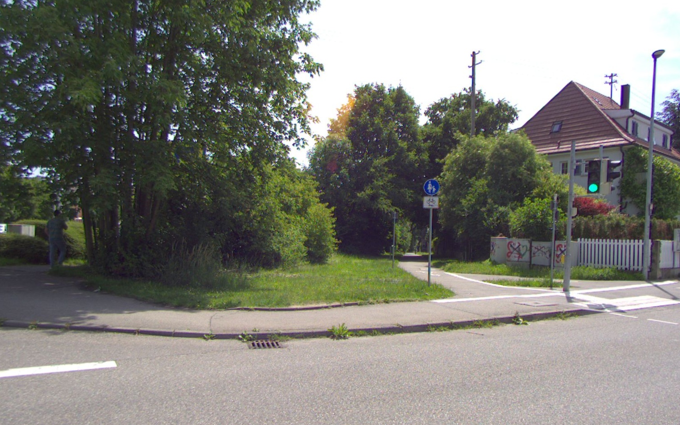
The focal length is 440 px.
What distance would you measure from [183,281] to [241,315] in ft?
13.6

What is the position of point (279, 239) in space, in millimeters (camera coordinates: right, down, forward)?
(-2656, 1140, 18992)

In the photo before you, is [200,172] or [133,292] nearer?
[133,292]

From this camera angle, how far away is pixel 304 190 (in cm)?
2653

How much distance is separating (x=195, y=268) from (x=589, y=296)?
10.4 metres

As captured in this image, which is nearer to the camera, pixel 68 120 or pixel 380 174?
pixel 68 120

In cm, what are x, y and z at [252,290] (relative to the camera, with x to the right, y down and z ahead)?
(-215, 183, 1064)

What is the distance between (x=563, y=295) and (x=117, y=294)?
1101 centimetres

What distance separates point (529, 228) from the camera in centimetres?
2030

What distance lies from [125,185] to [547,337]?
9.18m

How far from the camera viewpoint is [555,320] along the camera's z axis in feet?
28.8

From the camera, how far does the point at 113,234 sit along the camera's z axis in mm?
12127

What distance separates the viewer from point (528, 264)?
20.3 metres

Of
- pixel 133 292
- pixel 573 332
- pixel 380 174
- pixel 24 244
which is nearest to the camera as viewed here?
pixel 573 332

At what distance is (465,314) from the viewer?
329 inches

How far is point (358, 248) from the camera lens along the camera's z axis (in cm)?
3989

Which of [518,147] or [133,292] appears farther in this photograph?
[518,147]

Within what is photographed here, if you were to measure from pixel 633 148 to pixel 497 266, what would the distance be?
15.7 metres

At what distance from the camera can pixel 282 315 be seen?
7.79 metres

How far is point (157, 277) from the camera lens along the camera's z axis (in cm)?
1179

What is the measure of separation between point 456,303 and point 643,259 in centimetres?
1196

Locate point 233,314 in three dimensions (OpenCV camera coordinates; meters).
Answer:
(-1.91, 1.74, 7.72)

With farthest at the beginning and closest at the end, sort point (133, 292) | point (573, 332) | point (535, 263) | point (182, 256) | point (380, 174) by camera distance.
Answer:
point (380, 174)
point (535, 263)
point (182, 256)
point (133, 292)
point (573, 332)
